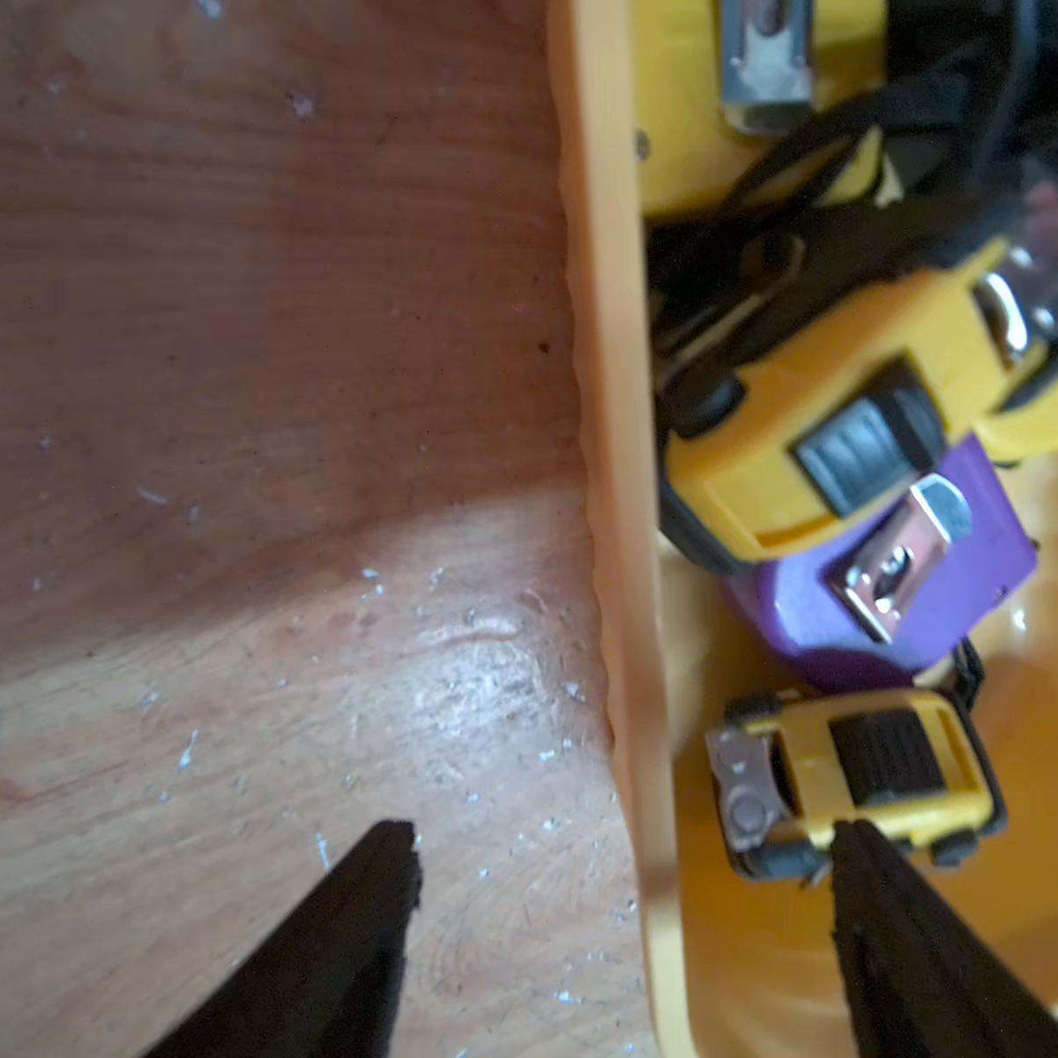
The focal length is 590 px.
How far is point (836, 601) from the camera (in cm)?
12.9
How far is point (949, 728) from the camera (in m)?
0.128
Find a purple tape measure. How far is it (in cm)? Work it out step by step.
Pixel: (867, 607)
Endpoints: (779, 654), (1015, 516)
Size in the image = sqrt((1015 - 779)^2 + (654 - 516)^2) = 273 px
Physical size: about 6.3 cm
Depth = focal length * physical size / size in the image = 590 * 6.3 / 273 = 13.6 cm
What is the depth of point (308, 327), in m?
0.115
